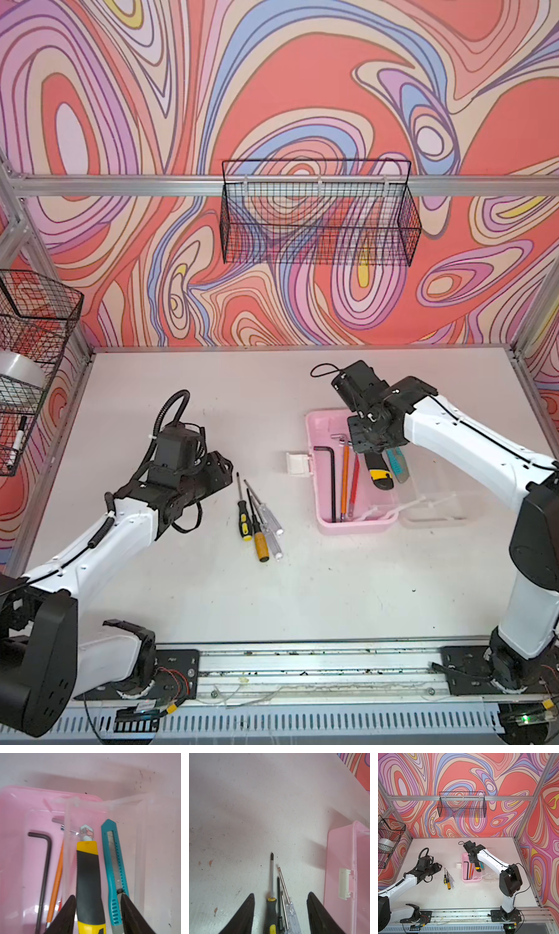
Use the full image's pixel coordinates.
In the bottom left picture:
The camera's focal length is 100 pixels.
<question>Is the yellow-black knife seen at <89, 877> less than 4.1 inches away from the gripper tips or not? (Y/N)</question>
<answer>Y</answer>
